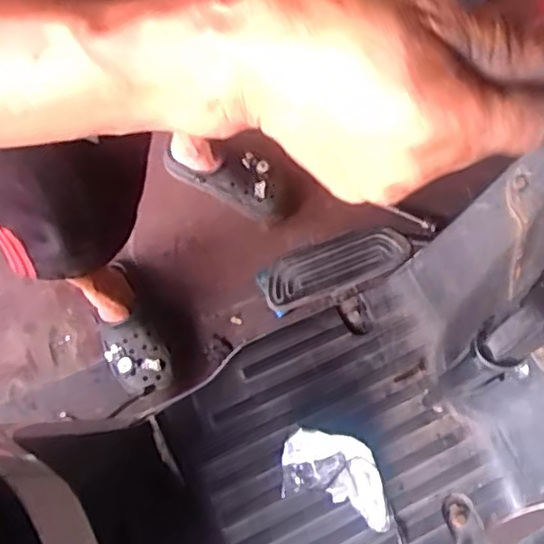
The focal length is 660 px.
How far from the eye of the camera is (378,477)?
29.13 inches

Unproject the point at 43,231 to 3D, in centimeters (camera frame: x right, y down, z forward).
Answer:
(-23.3, -4.2, 70.4)

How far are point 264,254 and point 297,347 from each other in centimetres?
38.6

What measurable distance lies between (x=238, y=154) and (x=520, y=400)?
0.657m

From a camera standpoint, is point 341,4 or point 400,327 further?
point 400,327

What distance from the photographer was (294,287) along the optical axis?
84.1cm

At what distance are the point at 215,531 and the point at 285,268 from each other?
32.4 cm

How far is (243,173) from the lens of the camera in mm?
1133

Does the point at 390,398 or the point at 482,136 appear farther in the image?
the point at 390,398

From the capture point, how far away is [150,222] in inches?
46.29

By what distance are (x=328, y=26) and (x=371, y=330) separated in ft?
2.097

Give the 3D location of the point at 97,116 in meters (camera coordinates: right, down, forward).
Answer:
(-0.065, -0.059, 0.254)

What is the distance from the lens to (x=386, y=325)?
2.706 ft

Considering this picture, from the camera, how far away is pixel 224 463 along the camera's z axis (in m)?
0.756

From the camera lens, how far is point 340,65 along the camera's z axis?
0.215 meters

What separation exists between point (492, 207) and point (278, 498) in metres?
0.388

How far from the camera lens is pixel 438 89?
20.3 cm

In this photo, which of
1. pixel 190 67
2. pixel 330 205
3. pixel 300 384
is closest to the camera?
pixel 190 67

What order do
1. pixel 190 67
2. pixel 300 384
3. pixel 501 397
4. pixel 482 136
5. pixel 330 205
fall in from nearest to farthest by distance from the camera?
pixel 482 136
pixel 190 67
pixel 501 397
pixel 300 384
pixel 330 205

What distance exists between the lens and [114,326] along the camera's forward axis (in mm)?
1054

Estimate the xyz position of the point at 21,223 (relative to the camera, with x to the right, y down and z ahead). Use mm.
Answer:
(-251, -49, 693)

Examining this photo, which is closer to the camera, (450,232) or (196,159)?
(450,232)

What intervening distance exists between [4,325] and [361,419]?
0.653 m
